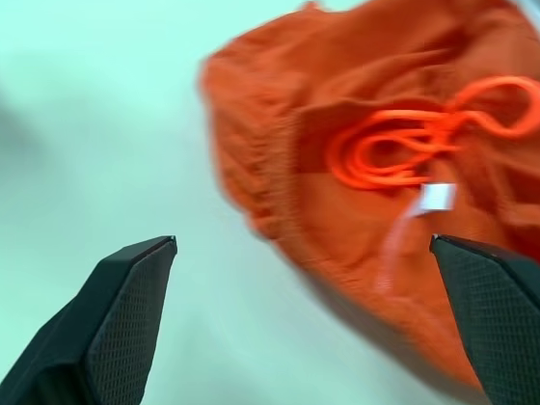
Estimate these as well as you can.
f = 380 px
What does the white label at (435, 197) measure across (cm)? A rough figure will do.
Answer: Looks like 2 centimetres.
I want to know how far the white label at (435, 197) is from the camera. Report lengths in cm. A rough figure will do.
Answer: I'd say 18 centimetres.
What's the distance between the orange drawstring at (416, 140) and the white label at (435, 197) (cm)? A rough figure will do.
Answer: That's roughly 3 centimetres.
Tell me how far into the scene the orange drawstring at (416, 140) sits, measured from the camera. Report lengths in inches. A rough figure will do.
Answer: The depth is 8 inches.
